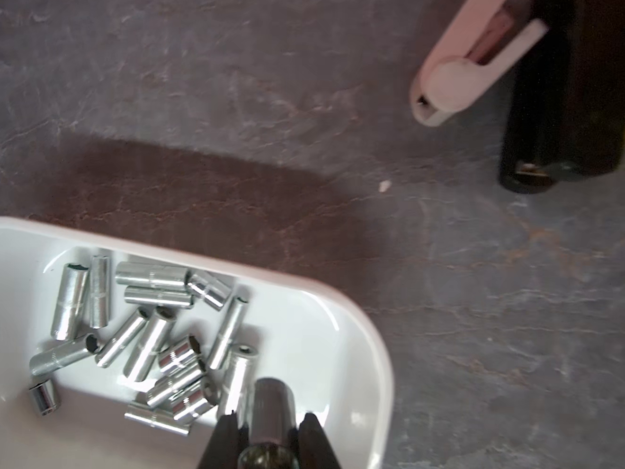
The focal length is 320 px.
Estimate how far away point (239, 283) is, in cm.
21.7
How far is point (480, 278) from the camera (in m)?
0.199
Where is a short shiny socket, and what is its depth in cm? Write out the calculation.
Pixel: (203, 284)
Endpoints: (189, 276), (226, 300)
Size in the image = √((226 - 189)² + (300 - 276)²) = 44 px
Actual size ≈ 2.9 cm
Depth = focal length × actual size / size in the image = 320 × 2.9 / 44 = 21.1 cm
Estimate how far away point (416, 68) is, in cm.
19.3
